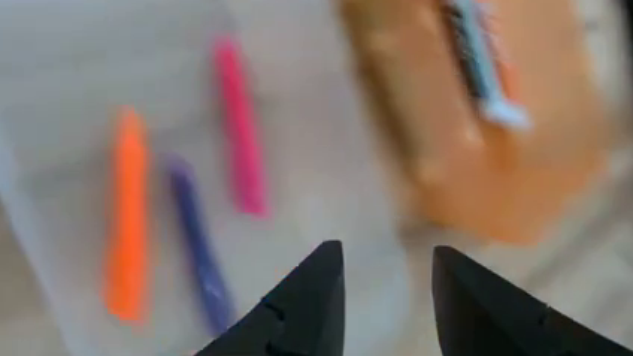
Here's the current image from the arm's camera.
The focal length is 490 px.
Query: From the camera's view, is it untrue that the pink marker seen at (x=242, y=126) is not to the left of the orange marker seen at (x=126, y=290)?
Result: No
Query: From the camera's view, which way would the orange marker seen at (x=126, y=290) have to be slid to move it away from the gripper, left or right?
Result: Left
